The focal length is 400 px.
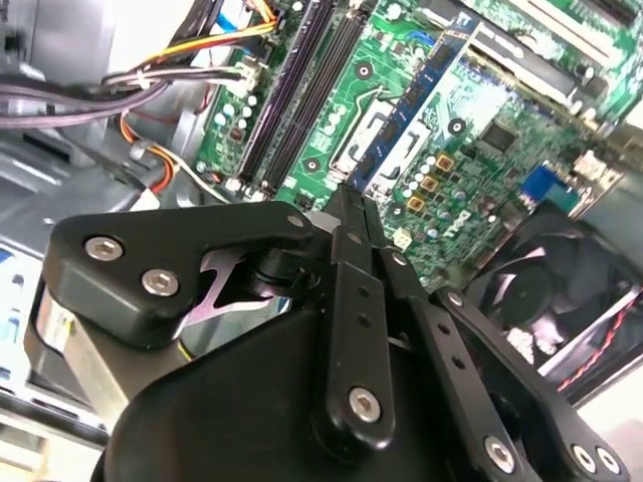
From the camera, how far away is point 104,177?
0.24m

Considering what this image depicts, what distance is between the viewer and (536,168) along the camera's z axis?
0.937 ft

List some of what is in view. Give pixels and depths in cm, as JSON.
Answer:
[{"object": "fan", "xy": [563, 291], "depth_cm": 20.5}]

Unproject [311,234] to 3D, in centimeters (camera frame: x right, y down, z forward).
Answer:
(-0.2, -0.1, 11.8)

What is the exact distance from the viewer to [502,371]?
0.10m

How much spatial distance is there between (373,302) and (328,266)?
0.02 m

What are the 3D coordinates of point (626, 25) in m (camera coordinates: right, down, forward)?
(0.185, -0.128, 0.238)

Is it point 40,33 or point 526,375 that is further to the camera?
point 40,33

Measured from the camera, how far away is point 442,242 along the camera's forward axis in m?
0.32

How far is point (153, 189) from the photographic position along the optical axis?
0.28m

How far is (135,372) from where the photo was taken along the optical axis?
0.229 ft

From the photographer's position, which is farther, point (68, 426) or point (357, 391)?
point (68, 426)

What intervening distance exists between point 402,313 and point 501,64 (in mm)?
152

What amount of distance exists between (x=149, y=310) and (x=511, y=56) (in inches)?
7.83

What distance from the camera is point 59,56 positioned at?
29.3 cm

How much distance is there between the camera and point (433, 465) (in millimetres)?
69

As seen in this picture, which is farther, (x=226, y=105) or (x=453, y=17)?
(x=226, y=105)

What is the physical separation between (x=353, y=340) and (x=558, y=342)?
0.527ft
